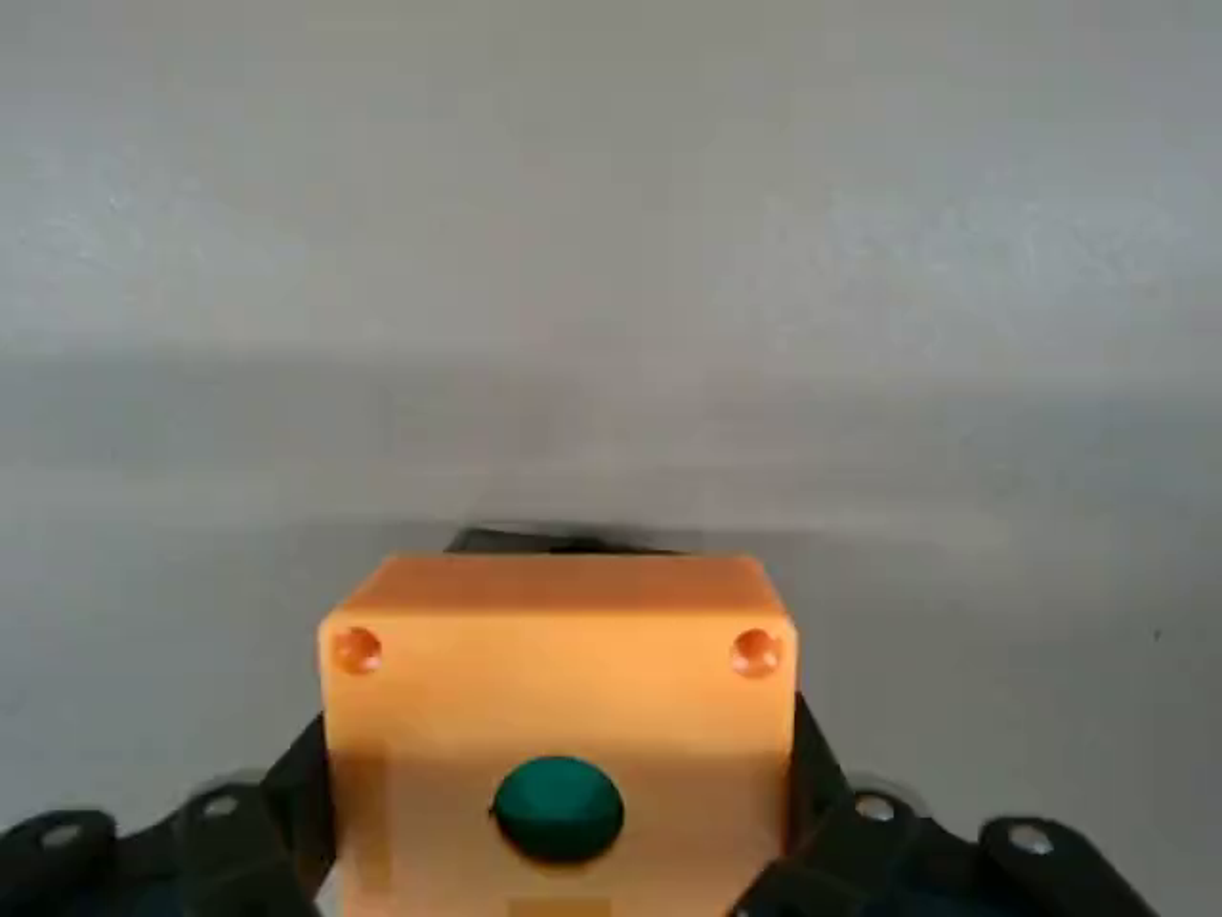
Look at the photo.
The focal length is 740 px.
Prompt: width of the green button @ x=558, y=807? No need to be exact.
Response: approx. 2 centimeters

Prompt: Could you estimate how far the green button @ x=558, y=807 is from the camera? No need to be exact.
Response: approx. 12 centimeters

